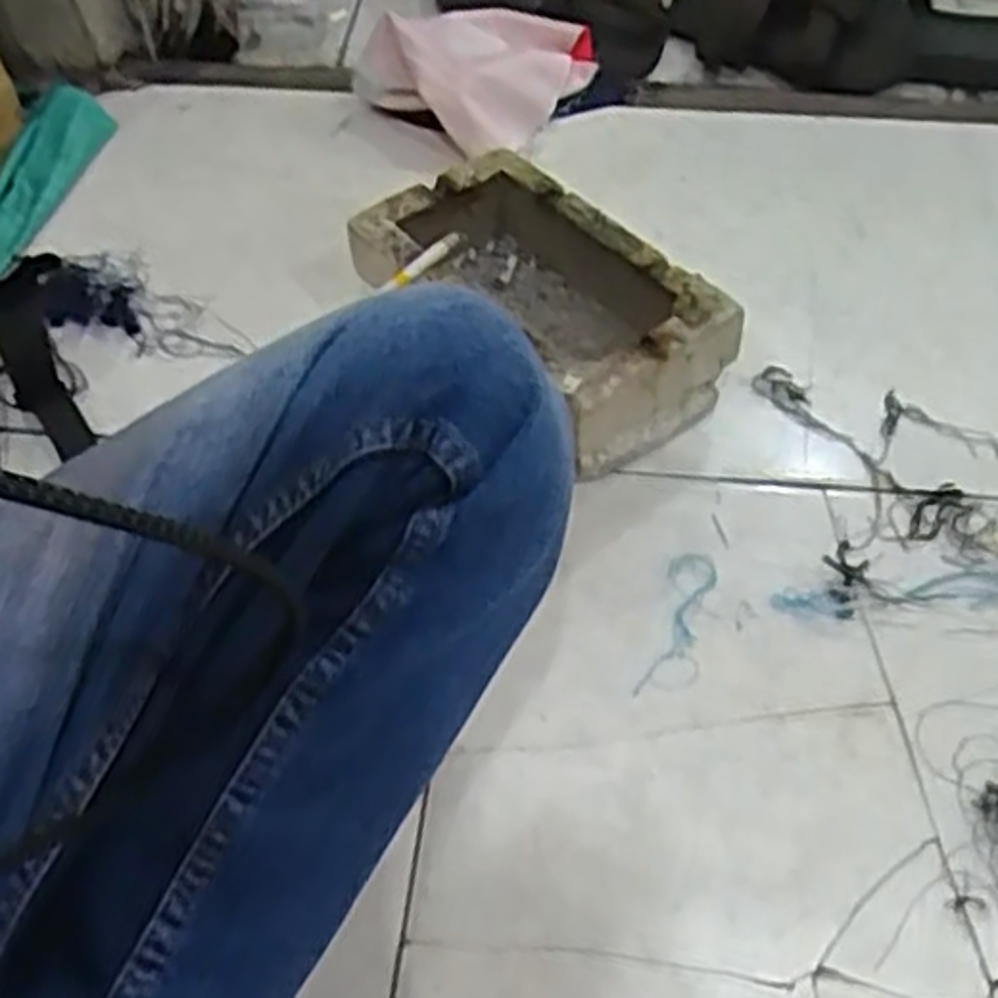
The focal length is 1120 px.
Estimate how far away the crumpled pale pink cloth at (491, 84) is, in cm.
91.2
